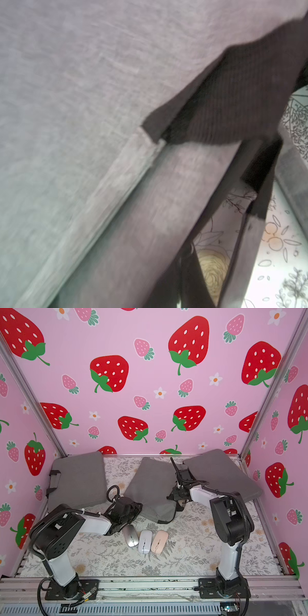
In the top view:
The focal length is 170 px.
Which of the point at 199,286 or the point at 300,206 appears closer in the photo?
the point at 199,286

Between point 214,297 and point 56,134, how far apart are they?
0.431ft

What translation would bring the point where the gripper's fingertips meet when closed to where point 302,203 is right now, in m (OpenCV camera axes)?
(0.084, -0.019, 0.007)

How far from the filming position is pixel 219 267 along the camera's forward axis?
0.113m

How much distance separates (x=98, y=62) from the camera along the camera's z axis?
85 millimetres

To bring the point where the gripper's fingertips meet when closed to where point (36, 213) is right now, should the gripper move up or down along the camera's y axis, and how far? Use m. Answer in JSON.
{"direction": "up", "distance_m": 0.026}

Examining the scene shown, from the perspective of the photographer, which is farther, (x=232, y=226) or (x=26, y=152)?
(x=232, y=226)

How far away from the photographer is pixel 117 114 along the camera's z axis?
0.079m

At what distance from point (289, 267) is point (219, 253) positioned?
4.8 cm

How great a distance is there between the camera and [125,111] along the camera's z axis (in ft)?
0.258

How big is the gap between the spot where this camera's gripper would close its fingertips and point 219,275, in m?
0.044

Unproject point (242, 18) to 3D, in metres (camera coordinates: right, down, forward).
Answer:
(0.038, -0.055, 0.069)

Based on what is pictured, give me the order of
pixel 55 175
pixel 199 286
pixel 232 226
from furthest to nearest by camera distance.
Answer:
1. pixel 232 226
2. pixel 55 175
3. pixel 199 286

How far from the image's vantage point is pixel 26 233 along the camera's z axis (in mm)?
83

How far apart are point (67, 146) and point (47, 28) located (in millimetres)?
58

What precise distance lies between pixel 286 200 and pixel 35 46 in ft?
0.557

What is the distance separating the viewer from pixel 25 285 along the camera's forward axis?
3.22 inches

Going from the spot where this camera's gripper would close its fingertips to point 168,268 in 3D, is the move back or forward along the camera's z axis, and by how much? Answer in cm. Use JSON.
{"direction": "back", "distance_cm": 2.4}

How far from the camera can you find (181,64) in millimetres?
76

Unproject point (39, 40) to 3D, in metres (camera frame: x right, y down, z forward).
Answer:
(-0.056, -0.052, 0.094)

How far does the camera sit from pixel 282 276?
0.105 metres

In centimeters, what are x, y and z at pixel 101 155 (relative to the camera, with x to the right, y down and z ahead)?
(-2.2, 0.1, 7.9)

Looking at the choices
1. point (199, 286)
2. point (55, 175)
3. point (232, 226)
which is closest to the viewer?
point (199, 286)

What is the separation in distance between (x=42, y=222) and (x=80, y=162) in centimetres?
2.9

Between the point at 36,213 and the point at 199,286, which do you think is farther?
the point at 36,213

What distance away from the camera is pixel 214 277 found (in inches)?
4.44
